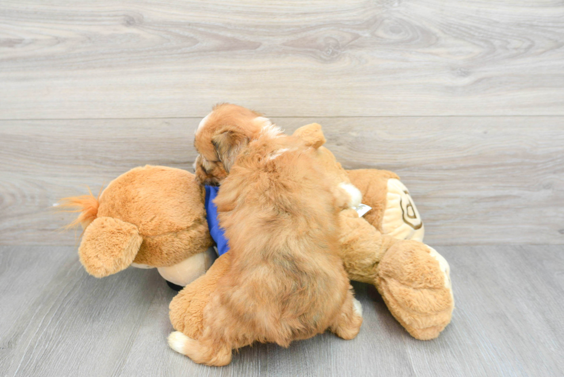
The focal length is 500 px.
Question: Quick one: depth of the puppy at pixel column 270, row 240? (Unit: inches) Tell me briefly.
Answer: Looks like 18.3 inches.

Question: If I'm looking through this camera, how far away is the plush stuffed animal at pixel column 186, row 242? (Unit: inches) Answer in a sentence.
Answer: The plush stuffed animal at pixel column 186, row 242 sits about 22.0 inches away.

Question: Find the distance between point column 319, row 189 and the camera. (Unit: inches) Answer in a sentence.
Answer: Point column 319, row 189 sits about 19.3 inches away.

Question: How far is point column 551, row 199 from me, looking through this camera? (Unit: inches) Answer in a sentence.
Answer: Point column 551, row 199 sits about 27.3 inches away.

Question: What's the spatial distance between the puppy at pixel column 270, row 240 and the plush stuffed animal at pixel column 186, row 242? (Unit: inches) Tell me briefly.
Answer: Approximately 5.3 inches.

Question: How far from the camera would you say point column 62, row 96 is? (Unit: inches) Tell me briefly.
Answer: Depth: 25.3 inches.

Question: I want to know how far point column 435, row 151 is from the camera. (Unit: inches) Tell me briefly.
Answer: Depth: 26.2 inches.

